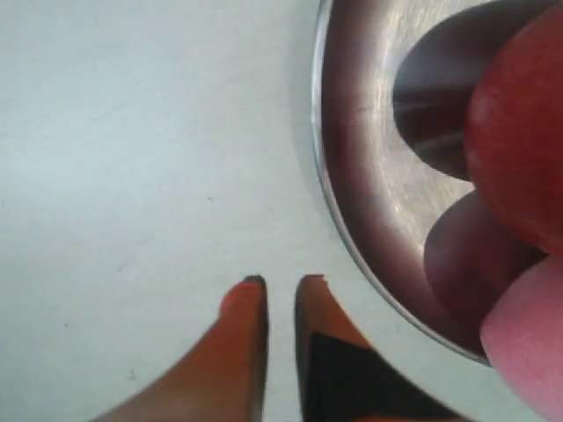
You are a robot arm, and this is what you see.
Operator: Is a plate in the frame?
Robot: Yes
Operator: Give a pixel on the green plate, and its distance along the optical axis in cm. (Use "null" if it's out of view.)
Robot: null
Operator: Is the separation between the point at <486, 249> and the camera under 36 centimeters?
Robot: Yes
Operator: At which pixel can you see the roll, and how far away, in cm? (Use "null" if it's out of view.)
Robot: null
